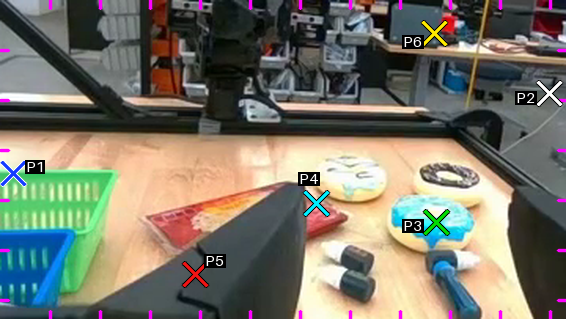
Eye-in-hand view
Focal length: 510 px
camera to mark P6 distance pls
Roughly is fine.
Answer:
2.3 m.
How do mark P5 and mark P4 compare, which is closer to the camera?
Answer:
Mark P5.
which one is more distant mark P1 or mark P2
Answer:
Mark P2.
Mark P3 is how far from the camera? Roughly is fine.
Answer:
0.5 m.
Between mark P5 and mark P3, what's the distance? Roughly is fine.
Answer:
0.4 m.
